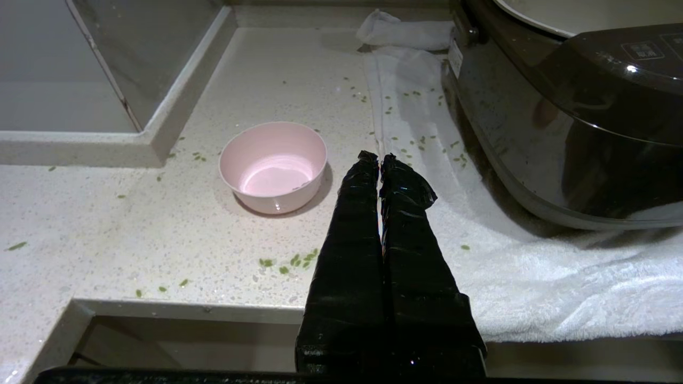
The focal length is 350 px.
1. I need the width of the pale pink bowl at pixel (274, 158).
4.7 inches
